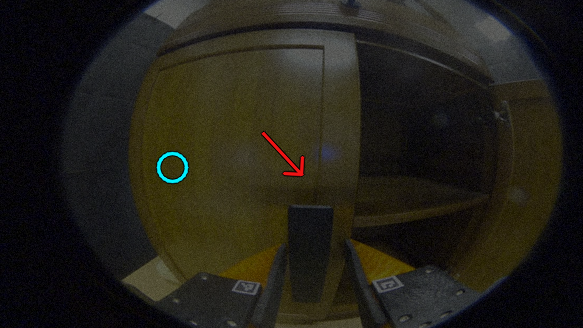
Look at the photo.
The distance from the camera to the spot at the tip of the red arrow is 11.6 cm.
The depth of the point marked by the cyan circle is 12.9 cm.
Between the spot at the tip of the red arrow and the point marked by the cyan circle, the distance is 11.9 cm.
